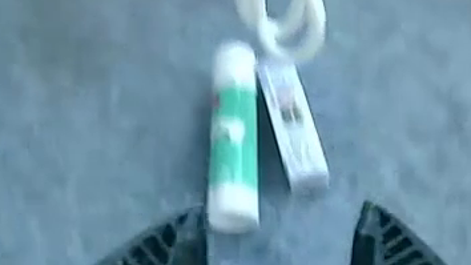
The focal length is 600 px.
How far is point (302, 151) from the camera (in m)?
0.234
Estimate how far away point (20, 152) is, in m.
0.264
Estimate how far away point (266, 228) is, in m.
0.231
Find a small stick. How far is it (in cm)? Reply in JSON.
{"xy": [292, 128], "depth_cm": 23.9}
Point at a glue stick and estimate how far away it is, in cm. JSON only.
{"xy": [234, 135], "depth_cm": 23.6}
